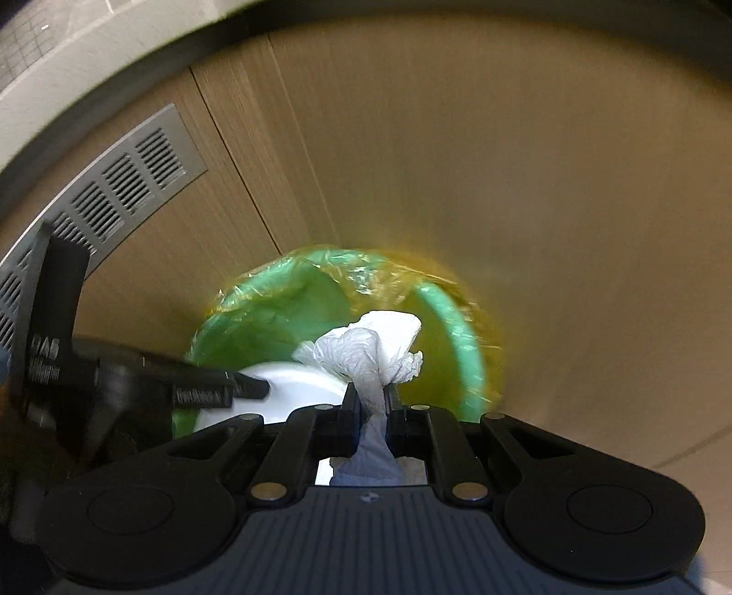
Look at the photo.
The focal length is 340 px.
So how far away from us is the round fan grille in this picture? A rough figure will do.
I can't tell, because I don't see any round fan grille.
Which is closer to where the photo was taken from, the spot at pixel column 566, row 87 or the grey vent grille?
In this photo, of the spot at pixel column 566, row 87 and the grey vent grille, the one closer to the camera is the spot at pixel column 566, row 87.
